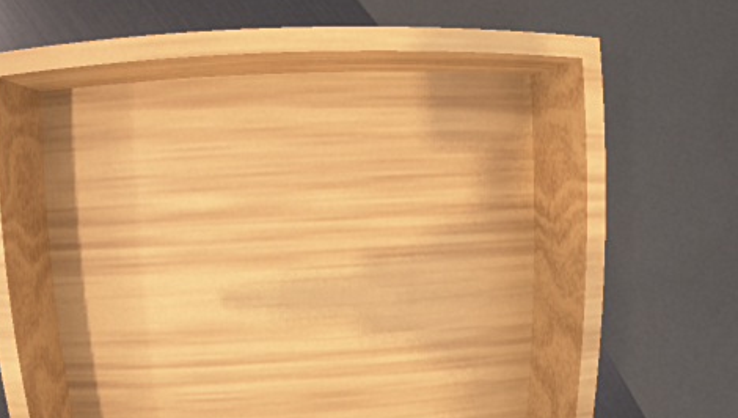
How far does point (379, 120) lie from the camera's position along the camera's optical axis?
0.666ft

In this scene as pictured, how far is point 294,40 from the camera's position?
0.517 feet

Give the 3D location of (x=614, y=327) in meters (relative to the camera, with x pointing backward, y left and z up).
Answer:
(-0.232, -0.105, -0.049)

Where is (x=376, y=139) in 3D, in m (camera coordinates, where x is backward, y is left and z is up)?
(-0.203, -0.003, 0.024)

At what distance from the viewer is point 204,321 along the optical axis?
7.77 inches

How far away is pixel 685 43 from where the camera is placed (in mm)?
229

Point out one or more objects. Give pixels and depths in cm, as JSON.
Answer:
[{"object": "tray", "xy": [292, 291], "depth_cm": 20.2}]

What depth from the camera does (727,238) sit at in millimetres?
240

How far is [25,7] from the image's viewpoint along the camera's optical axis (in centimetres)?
18.0

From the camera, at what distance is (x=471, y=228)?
21.2cm

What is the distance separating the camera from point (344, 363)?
20.7cm
